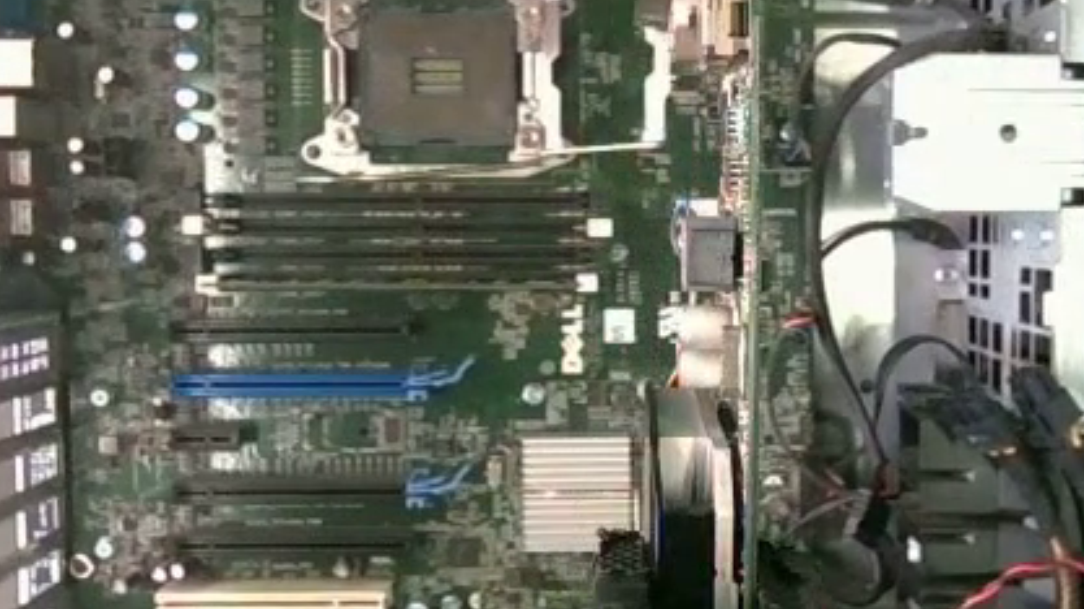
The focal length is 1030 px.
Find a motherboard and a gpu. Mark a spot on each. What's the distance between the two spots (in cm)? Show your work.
Motherboard: pixel (422, 279), depth ~ 38.8 cm
Gpu: pixel (697, 485), depth ~ 13.9 cm
Difference in the image plane ~ 9.6 cm
Depth difference = 38.8 - 13.9 = 24.9 cm
Distance = sqrt(difference in the image plane**2 + depth difference**2) = sqrt(9.6**2 + 24.9**2) = 26.7 cm
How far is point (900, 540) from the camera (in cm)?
35.0
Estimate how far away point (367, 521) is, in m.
0.392
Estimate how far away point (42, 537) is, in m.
0.373
